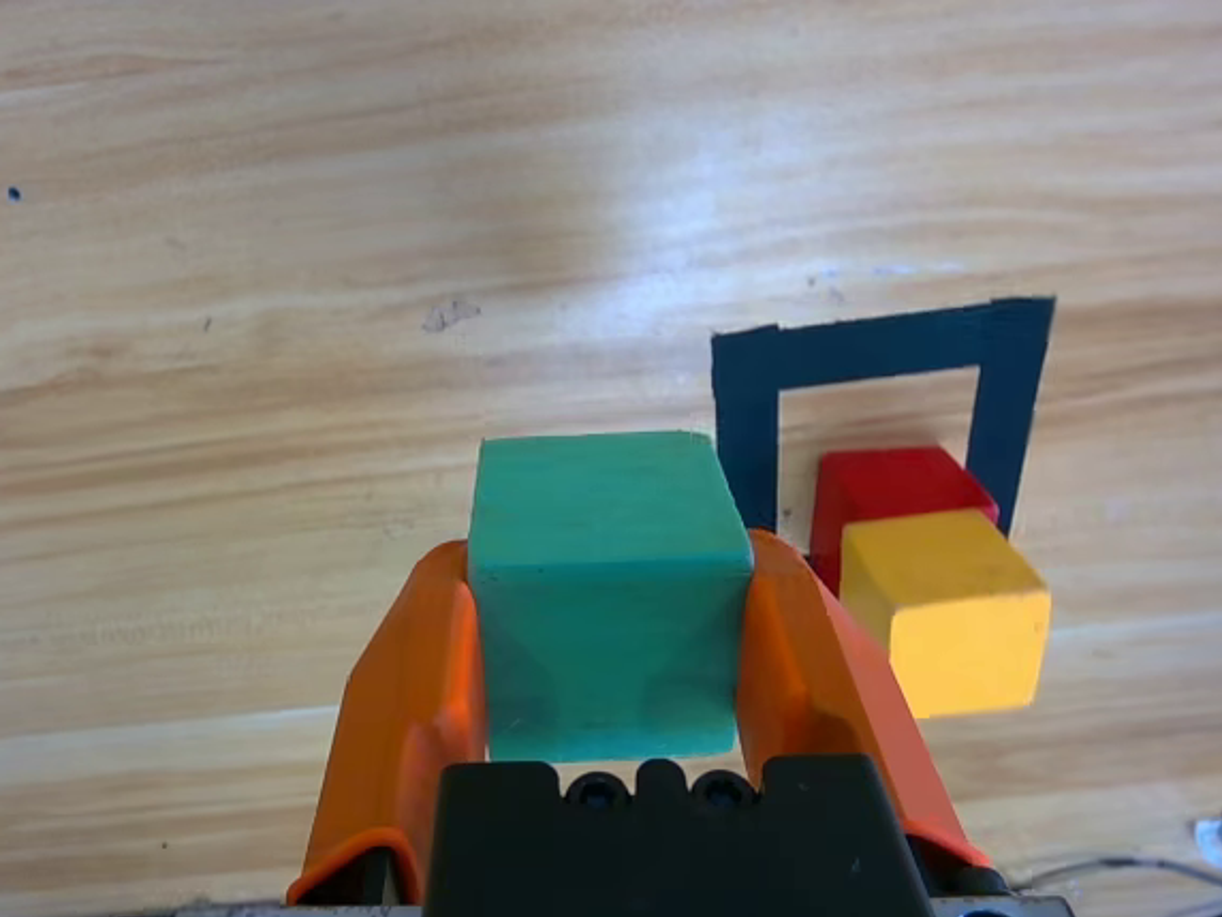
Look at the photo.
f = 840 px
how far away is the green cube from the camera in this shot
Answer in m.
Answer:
About 0.122 meters
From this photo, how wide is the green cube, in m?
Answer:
About 0.039 meters
